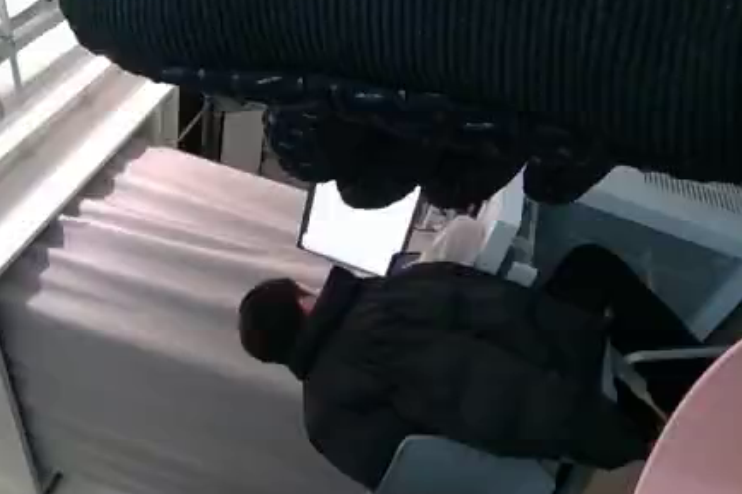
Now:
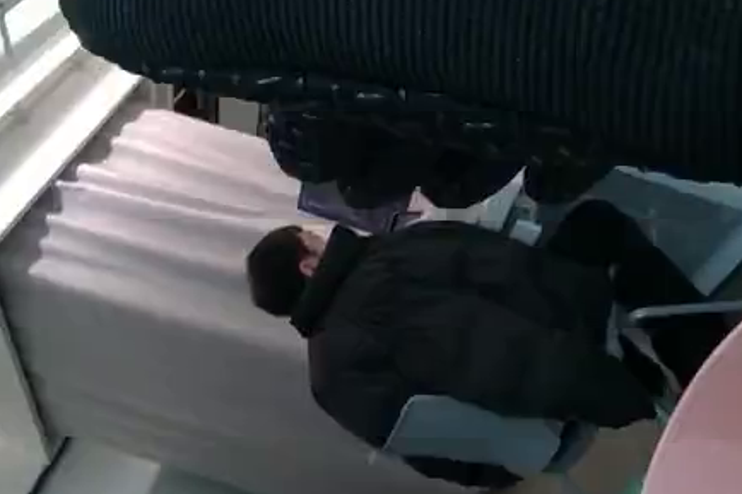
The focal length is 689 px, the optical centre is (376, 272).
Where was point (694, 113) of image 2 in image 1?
on the gripper
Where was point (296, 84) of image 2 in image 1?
on the gripper
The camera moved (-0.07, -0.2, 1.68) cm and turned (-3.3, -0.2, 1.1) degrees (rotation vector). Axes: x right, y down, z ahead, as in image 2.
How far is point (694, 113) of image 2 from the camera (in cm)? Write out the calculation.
Same point in image 1: it moves with the camera, so can't triangulate
Depth ≈ 6.5 cm
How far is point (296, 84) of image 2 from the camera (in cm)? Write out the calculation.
Same point in image 1: it moves with the camera, so can't triangulate
Depth ≈ 8.1 cm
